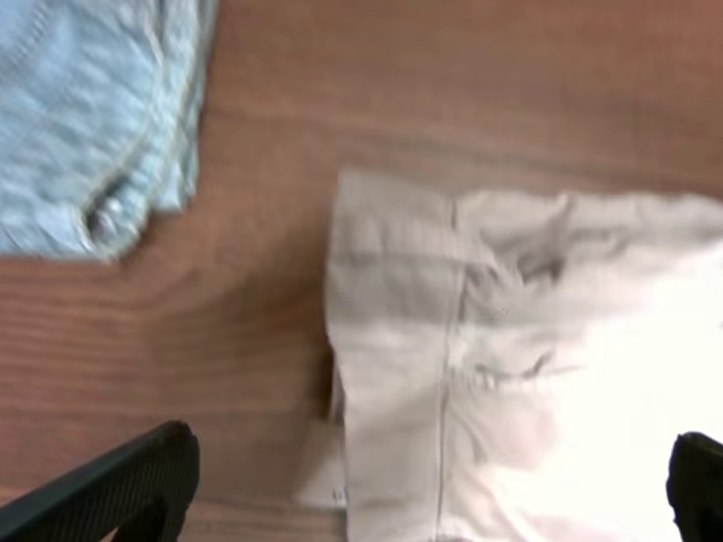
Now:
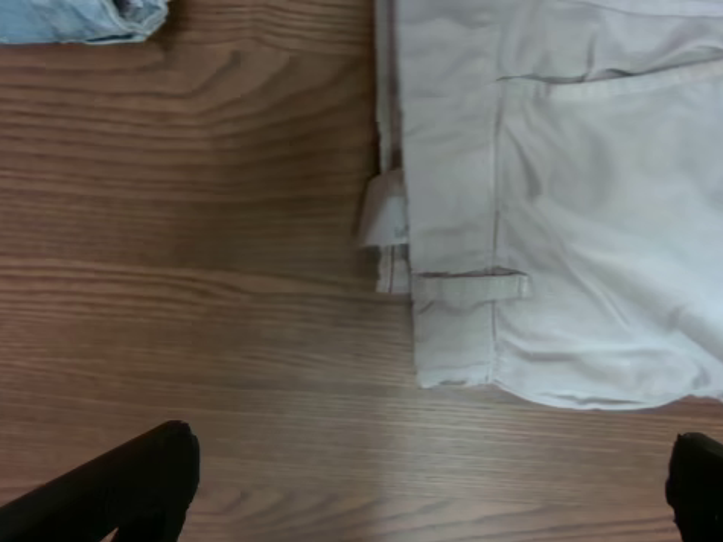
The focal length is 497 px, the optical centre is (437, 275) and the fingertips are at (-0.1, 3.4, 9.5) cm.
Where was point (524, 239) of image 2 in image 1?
[468, 502]
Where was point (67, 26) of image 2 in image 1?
[31, 243]
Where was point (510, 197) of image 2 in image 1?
[455, 464]
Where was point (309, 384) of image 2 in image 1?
out of view
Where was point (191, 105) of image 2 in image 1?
[134, 316]
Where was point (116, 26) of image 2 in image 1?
[87, 251]
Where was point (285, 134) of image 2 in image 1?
[231, 345]
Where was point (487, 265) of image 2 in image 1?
[431, 534]
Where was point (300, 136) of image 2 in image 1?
[248, 348]
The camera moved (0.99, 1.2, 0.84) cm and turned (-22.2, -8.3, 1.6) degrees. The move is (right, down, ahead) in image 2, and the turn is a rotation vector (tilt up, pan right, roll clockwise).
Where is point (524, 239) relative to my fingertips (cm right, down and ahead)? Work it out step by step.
Same point in image 1: (468, 502)
Lens distortion: too large to triangulate
Depth by eye ≈ 29.1 cm
Right of the camera = (x − centre x) × depth / focal length = (524 − 437) × 29.1 / 497 = 5.1 cm
Down from the camera = (y − centre y) × depth / focal length = (239 − 275) × 29.1 / 497 = -2.1 cm
From the fingertips = (right, down, depth) − fingertips = (5.1, -2.1, 29.1) − (-0.1, 3.4, 9.5) = (5.2, -5.5, 19.6) cm
Would closing now pinch that exact spot? no
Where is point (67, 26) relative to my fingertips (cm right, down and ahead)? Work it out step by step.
Same point in image 1: (31, 243)
Lens distortion: small
Corrected for the turn = (31, 243) rotated by (22.2, 8.3, -1.6) degrees = (105, 59)
Disparity in x = 105 − 67 = 38 px
Pixels from centre = 105 − 437 = -332 px
Depth = (focal length × move right − pixels from centre × move ahead) / disparity = (497 × 0.99 − (-332) × 0.84) / 38 = (492.03 − (-278.88)) / 38 = 770.91 / 38 = 20.3 cm
Right of the camera ≈ -15.4 cm
Down from the camera ≈ -10.3 cm
From the fingertips = (right, down, depth) − fingertips = (-15.4, -10.3, 20.3) − (-0.1, 3.4, 9.5) = (-15.3, -13.7, 10.8) cm
Would closing now pinch that exact spot? no
